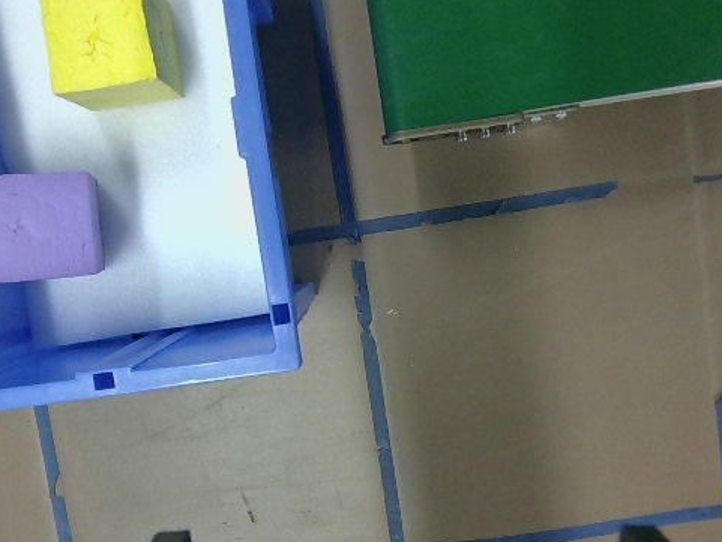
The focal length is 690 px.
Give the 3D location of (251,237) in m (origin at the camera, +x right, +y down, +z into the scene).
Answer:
(-0.072, -0.022, 0.454)

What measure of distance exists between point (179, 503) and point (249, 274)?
7.20 inches

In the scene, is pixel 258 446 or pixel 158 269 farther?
pixel 258 446

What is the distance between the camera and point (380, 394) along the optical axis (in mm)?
491

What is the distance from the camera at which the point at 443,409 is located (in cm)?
49.1

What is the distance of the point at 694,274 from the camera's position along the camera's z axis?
48.2cm

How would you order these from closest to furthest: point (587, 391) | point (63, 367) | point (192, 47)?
1. point (63, 367)
2. point (192, 47)
3. point (587, 391)

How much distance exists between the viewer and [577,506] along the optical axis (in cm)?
49.3

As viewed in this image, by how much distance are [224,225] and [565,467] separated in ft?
0.956

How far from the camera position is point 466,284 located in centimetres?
48.5

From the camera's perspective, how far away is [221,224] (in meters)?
0.454

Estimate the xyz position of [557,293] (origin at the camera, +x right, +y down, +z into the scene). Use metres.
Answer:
(0.136, 0.016, 0.485)

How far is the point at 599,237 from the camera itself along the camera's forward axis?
18.99 inches

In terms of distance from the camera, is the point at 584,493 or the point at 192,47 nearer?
the point at 192,47

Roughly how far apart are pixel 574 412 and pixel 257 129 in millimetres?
300

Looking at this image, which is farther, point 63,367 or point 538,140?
point 538,140

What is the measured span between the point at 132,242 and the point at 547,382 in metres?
0.299

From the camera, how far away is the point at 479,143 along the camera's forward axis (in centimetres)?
48.0

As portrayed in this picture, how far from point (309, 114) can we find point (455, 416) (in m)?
0.234

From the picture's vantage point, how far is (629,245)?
48.2 cm

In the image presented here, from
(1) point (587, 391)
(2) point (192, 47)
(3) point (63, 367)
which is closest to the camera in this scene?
(3) point (63, 367)

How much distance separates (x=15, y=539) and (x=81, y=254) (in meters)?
0.252

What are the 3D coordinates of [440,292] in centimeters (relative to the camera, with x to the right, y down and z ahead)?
(5.5, 1.5, 48.6)
